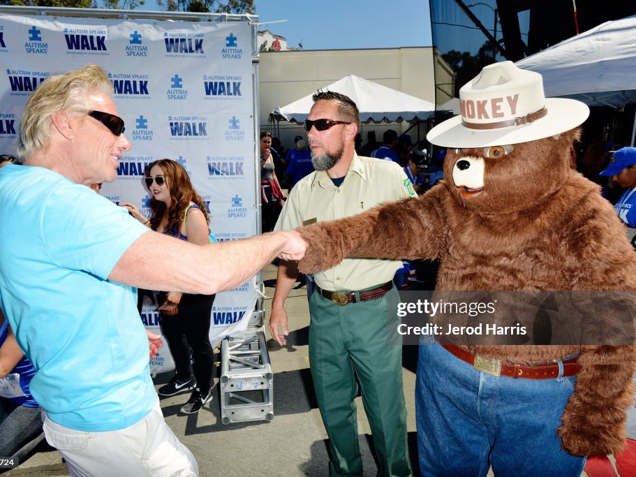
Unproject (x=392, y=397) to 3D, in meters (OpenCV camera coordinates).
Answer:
(0.44, 0.92, 2.60)

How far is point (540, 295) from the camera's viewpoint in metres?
1.71

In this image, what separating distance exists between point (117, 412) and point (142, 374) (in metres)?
0.15

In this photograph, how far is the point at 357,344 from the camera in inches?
102

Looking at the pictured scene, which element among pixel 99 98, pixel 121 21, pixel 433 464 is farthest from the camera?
pixel 121 21

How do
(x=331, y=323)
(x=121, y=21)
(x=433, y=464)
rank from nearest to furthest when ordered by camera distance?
(x=433, y=464)
(x=331, y=323)
(x=121, y=21)

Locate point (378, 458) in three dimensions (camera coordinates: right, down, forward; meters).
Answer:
(0.37, 1.35, 2.74)

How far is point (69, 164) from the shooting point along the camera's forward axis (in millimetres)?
1552

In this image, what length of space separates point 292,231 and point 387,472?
174 centimetres

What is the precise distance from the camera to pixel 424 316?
2.09 metres

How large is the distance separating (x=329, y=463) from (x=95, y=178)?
2.38 m

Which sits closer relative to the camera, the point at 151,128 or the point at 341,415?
the point at 341,415

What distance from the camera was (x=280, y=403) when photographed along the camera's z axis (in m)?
3.92

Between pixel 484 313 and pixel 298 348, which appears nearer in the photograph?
pixel 484 313

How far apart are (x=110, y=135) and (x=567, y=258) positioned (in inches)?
68.0

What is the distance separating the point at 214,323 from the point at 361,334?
2.65 m

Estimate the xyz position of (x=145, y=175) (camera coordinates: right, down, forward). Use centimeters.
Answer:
(-153, -56, 396)

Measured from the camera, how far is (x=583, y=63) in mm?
4893

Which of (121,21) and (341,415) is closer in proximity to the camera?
(341,415)

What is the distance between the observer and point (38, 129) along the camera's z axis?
149 centimetres

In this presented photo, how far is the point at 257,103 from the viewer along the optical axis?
432 centimetres

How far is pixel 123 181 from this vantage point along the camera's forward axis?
178 inches

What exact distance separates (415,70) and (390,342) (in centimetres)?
2161
